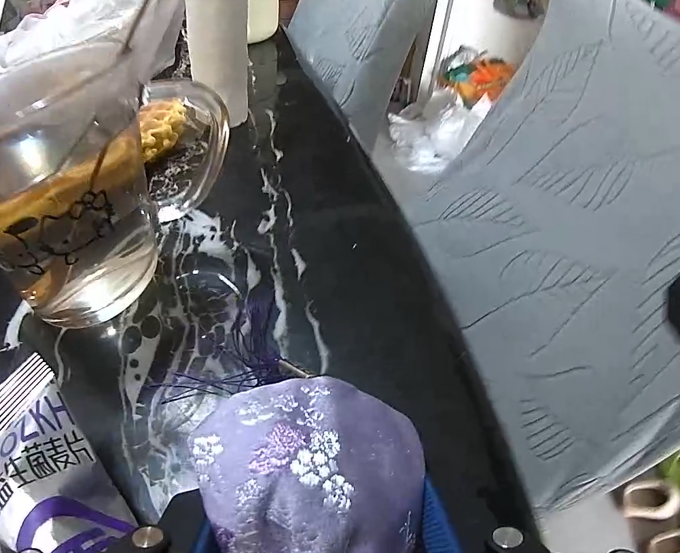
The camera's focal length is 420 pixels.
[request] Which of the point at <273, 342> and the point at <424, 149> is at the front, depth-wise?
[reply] the point at <273, 342>
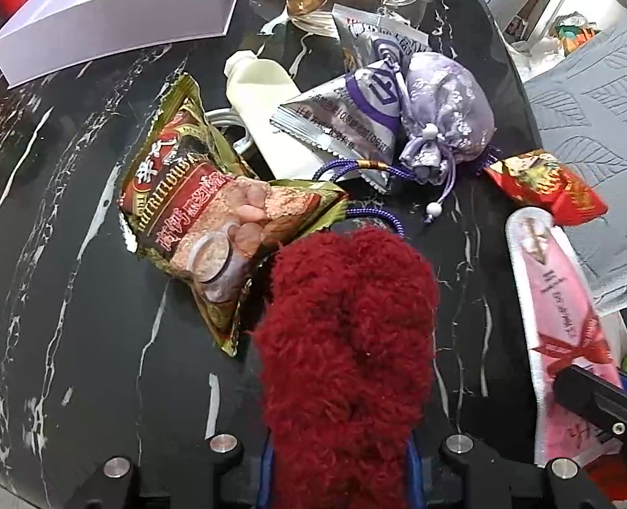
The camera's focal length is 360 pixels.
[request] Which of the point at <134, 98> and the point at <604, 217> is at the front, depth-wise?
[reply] the point at <134, 98>
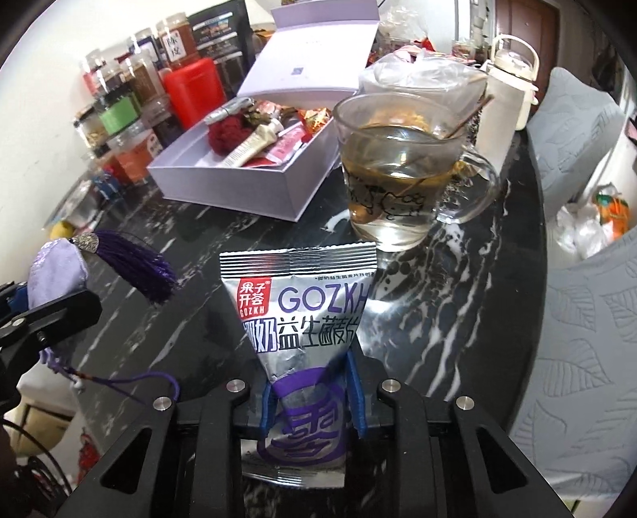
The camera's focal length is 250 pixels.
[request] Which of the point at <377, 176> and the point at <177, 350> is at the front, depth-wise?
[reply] the point at <377, 176>
